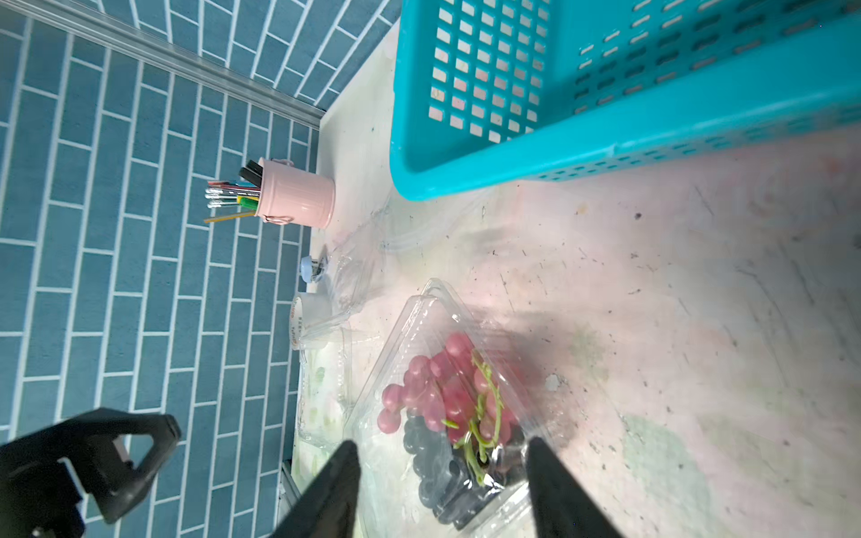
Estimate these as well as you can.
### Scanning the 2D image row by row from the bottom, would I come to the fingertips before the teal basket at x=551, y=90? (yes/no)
Yes

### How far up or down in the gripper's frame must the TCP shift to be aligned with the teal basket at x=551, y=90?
10.1 centimeters up

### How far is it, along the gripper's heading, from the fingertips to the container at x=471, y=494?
4.2 centimeters

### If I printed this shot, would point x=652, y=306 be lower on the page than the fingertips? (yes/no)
No

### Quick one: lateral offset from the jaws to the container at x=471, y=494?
2.2 centimeters to the right

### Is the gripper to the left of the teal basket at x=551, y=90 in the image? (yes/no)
Yes

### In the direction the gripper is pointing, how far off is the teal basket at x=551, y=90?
17.1 centimeters

